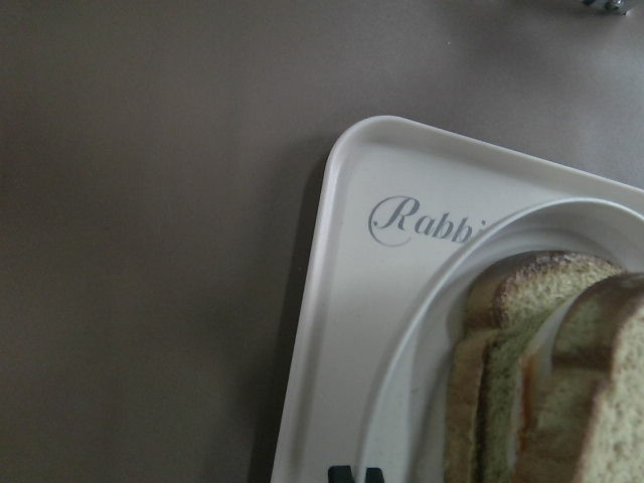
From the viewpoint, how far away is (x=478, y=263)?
18.1 cm

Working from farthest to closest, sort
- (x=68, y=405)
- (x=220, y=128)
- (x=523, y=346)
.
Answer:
(x=220, y=128) > (x=68, y=405) > (x=523, y=346)

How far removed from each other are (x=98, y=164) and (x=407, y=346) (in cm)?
15.4

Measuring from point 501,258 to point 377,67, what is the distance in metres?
0.127

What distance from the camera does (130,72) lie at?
8.49 inches

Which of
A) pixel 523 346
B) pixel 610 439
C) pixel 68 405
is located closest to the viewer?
pixel 610 439

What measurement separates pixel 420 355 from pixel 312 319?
0.066 meters

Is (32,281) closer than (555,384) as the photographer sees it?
No

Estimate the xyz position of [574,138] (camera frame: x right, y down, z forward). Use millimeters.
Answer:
(153, -64, 283)

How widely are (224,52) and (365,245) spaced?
11.7 centimetres

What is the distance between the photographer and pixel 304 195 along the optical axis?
0.232m

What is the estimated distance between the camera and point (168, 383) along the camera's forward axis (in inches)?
8.06

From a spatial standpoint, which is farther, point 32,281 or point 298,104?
point 298,104

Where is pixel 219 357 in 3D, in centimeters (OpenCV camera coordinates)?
(-4.6, 5.1, 21.2)

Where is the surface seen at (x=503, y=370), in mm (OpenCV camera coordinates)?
(60, 42, 156)

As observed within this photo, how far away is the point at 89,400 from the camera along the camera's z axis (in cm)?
19.5

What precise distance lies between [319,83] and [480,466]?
0.613 feet

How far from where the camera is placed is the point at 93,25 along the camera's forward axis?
21.3cm

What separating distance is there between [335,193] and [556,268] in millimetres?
106

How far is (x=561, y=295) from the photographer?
0.170m

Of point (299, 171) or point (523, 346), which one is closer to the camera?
point (523, 346)

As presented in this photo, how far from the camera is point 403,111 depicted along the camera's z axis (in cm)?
25.3

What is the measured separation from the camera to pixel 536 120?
27.7 cm
